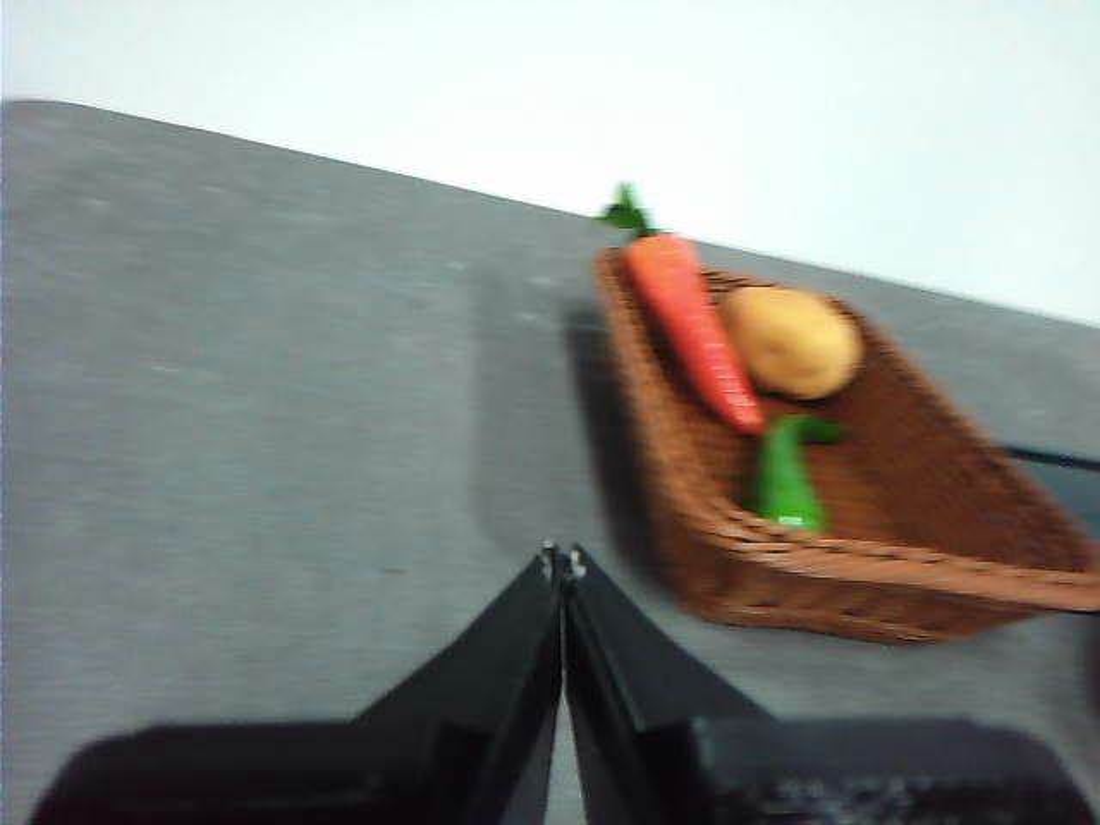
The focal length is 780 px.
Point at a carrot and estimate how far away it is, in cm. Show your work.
Position in the image: (662, 262)
Edge pixels: (659, 322), (709, 299)
Span in pixels = sqrt((709 - 659)**2 + (322 - 299)**2) = 55 px
Actual span ~ 3.2 cm
Depth = focal length * actual span / span in pixels = 780 * 3.2 / 55 = 45.4 cm
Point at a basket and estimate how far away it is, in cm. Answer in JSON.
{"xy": [884, 571], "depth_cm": 27.6}
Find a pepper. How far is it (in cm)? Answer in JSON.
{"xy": [788, 502], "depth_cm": 33.7}
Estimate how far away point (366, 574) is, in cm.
29.4
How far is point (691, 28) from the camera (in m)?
0.70
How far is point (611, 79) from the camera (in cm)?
71.0
